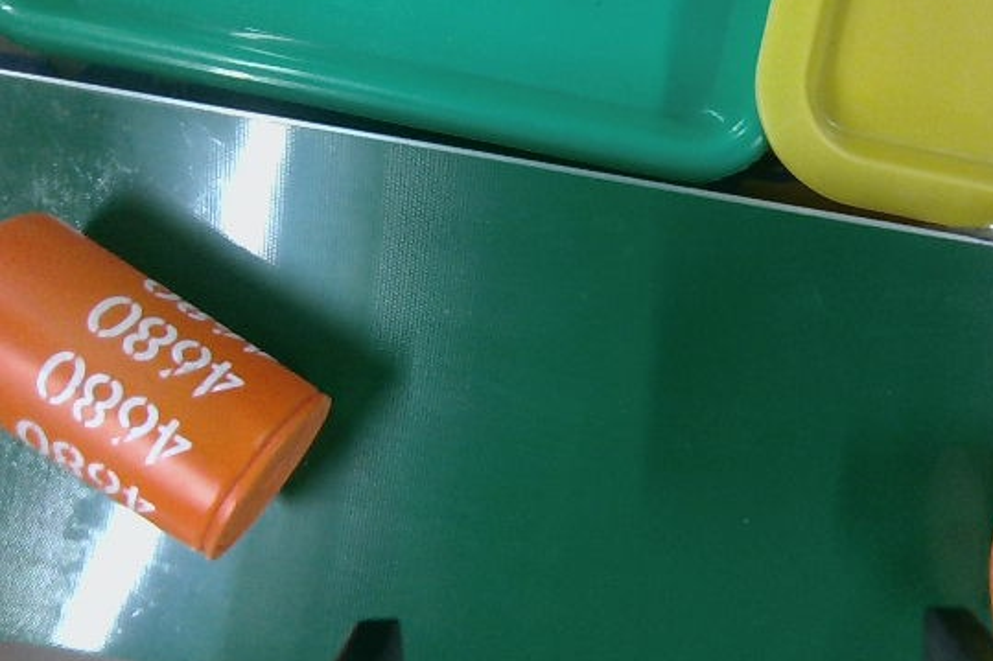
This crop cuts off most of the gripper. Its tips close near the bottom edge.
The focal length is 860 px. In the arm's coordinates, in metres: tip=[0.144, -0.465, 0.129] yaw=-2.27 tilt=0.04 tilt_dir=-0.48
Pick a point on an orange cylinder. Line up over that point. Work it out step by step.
Orange cylinder: pixel (129, 387)
Spot straight below the gripper: (641, 528)
Offset right in the picture ≈ -0.110 m
Offset up in the picture ≈ 0.044 m
Picture right, in the arm's axes = (cos(yaw), sin(yaw)) = (cos(-2.27), sin(-2.27)) = (-0.644, -0.765)
Picture up, in the arm's axes = (-sin(yaw), cos(yaw)) = (0.765, -0.644)
Move = offset right × picture right + offset up × picture up = -0.110 × (-0.644, -0.765) + 0.044 × (0.765, -0.644) = (0.104, 0.056) m
Target = tip + move = (0.144, -0.465) + (0.104, 0.056) = (0.248, -0.409) m
Length of the move = √(0.104² + 0.056²) = 0.118 m
Already lined up (within 0.02 m)? 0.118 ≥ 0.02, so no
